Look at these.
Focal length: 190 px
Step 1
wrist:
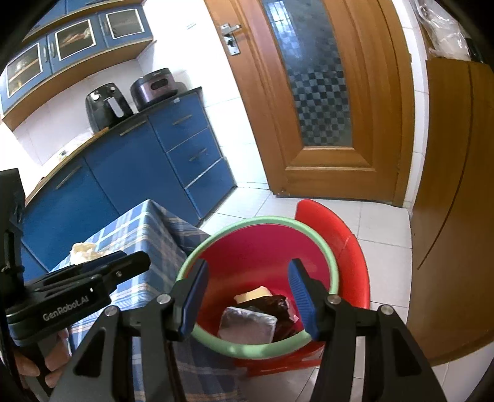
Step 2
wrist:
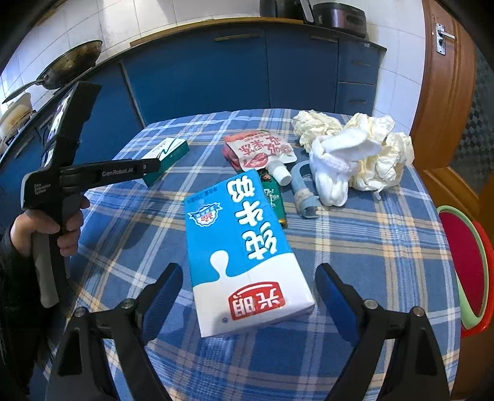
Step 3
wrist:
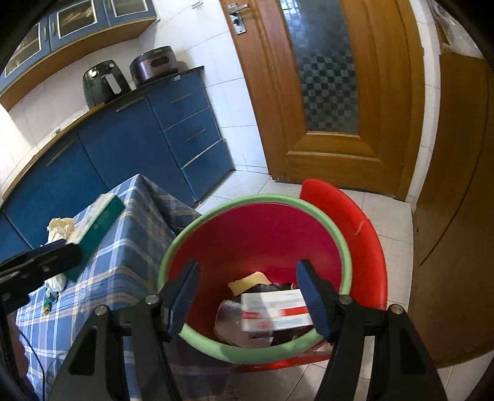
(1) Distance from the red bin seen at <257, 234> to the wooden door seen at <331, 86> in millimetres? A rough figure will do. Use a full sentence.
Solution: The segment joining the wooden door seen at <331, 86> and the red bin seen at <257, 234> has a length of 717 mm.
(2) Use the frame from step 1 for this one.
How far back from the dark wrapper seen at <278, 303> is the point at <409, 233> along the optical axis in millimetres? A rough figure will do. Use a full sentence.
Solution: The depth offset of the point at <409, 233> relative to the dark wrapper seen at <278, 303> is 324 mm.
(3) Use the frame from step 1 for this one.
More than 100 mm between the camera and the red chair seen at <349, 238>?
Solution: yes
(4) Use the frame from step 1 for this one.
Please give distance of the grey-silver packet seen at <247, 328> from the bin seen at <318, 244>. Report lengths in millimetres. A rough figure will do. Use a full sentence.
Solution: A string stretched from the grey-silver packet seen at <247, 328> to the bin seen at <318, 244> would measure 184 mm.
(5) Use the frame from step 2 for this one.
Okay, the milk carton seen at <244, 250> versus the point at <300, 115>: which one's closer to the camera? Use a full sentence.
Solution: Weighing the milk carton seen at <244, 250> against the point at <300, 115> for camera distance, the nearer is the milk carton seen at <244, 250>.
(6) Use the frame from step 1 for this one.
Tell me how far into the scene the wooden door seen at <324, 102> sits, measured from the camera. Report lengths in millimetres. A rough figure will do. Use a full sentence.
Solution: The distance from the camera to the wooden door seen at <324, 102> is 679 mm.
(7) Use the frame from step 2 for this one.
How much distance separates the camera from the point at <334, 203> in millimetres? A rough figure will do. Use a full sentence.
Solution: As far as I can tell, the point at <334, 203> is 165 mm from the camera.
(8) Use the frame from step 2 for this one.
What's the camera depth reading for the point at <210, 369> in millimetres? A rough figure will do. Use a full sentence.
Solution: In camera coordinates, the point at <210, 369> has a depth of 97 mm.
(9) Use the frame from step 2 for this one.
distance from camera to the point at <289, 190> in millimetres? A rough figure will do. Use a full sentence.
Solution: The point at <289, 190> lies at roughly 195 mm from the camera.
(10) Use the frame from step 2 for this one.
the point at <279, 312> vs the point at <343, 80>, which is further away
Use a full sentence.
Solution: Comparing how far the point at <279, 312> and the point at <343, 80> are from the camera, the farther is the point at <343, 80>.
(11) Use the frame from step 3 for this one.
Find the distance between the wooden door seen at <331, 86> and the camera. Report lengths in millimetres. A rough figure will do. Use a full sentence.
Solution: Looking through the camera, the wooden door seen at <331, 86> is about 609 mm away.
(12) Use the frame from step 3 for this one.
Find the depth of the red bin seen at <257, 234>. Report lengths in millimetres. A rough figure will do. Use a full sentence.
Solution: The red bin seen at <257, 234> has a depth from the camera of 340 mm.
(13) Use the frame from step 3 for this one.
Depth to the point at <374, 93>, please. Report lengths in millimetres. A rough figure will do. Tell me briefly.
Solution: The point at <374, 93> sits 524 mm from the camera.
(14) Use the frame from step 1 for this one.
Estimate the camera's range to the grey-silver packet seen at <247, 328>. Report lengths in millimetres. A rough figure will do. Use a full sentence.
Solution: The depth of the grey-silver packet seen at <247, 328> is 282 mm.
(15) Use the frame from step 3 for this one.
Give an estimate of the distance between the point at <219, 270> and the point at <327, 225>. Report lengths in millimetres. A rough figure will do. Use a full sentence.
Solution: The distance separating the point at <219, 270> and the point at <327, 225> is roughly 213 mm.
